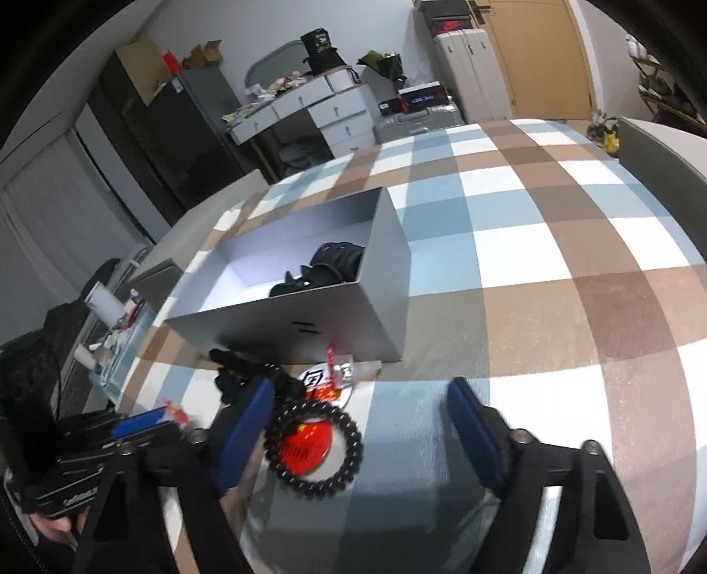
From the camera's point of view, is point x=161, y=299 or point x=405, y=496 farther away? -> Point x=161, y=299
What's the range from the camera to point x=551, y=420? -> 4 inches
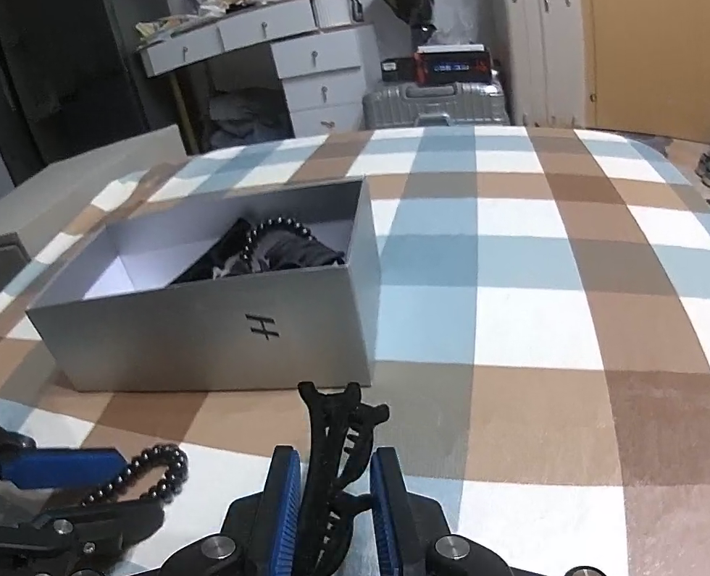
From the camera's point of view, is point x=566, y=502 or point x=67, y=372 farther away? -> Point x=67, y=372
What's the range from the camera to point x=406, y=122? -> 55 inches
